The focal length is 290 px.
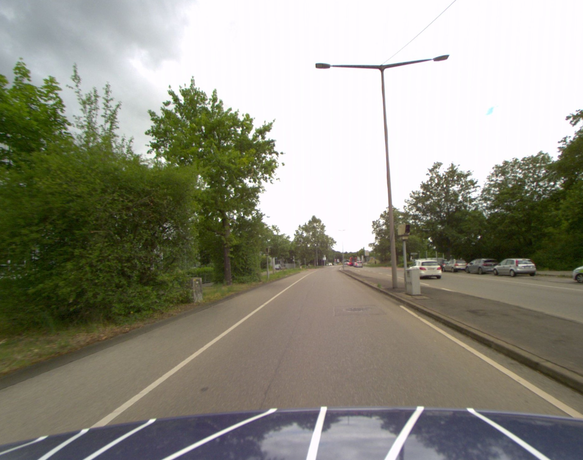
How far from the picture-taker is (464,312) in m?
7.71

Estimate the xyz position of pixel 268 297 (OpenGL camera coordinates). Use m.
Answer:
(-1.04, -3.39, -14.07)

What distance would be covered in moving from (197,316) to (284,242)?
89.5 ft

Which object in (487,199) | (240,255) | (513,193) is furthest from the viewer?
(487,199)

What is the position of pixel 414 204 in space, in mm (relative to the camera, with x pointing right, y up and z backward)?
(17990, 3581, -40396)

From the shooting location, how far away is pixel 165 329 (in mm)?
7902

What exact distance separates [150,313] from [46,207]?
3423 millimetres

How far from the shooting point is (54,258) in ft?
21.4

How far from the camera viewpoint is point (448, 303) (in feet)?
30.2

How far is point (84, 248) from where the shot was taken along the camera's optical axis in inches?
273

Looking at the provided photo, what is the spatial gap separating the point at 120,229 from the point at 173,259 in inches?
122

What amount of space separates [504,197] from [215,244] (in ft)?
113

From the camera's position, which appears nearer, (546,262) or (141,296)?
(141,296)

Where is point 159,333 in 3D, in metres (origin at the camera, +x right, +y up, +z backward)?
(-3.32, -2.68, -7.46)

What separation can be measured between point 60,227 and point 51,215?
1.17ft

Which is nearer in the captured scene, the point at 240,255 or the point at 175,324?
the point at 175,324

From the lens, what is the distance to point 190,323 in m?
8.66

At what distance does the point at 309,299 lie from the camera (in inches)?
495

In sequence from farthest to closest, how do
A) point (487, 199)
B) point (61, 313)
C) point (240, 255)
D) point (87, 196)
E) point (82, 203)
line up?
point (487, 199) → point (240, 255) → point (61, 313) → point (87, 196) → point (82, 203)

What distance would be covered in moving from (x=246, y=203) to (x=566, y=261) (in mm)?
33994

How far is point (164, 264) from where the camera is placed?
10169 mm

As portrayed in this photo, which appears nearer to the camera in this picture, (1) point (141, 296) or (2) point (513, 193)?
(1) point (141, 296)

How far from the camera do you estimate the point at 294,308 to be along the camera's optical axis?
33.8 feet
